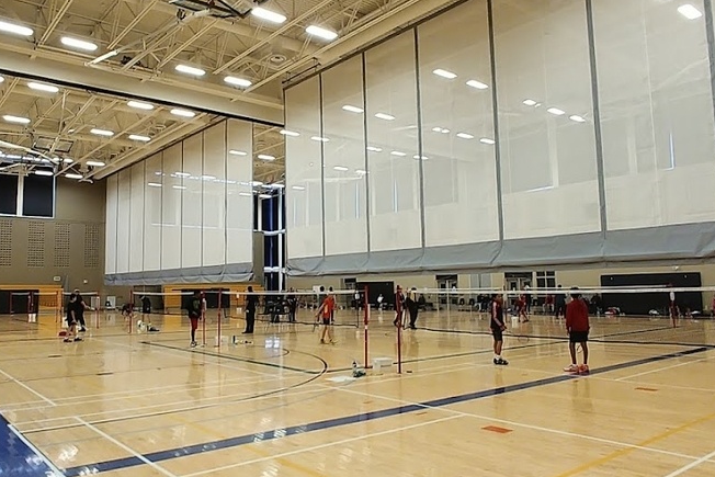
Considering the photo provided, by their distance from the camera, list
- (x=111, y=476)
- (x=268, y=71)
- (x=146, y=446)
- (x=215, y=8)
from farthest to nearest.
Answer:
(x=268, y=71) → (x=215, y=8) → (x=146, y=446) → (x=111, y=476)

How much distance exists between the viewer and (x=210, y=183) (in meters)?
25.7

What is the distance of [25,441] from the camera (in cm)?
588

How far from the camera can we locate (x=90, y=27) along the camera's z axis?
1651cm

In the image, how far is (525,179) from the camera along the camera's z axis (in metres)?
13.3

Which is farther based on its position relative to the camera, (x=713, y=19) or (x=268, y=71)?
(x=268, y=71)

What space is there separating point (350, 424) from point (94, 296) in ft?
111

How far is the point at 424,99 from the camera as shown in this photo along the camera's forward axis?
51.6 feet

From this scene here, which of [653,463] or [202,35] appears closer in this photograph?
[653,463]

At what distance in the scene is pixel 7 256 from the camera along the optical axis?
111 ft

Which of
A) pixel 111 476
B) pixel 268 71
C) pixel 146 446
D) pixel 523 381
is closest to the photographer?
pixel 111 476

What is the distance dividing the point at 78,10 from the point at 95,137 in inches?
526

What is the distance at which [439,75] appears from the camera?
15.4 m

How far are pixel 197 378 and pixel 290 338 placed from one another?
805 centimetres

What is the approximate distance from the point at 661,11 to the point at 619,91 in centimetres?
158

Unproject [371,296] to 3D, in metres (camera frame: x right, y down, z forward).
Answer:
(0.55, 3.36, 33.53)

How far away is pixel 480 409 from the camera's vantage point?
7.99m

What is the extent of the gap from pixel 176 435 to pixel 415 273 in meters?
10.1

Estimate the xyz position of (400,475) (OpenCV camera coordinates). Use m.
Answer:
(0.34, 2.08, 5.13)

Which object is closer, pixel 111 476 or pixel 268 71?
pixel 111 476

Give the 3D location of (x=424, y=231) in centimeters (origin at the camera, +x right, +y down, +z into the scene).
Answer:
(166, -18, 1547)

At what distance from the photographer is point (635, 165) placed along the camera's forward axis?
1194 cm

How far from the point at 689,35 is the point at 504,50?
12.2 ft
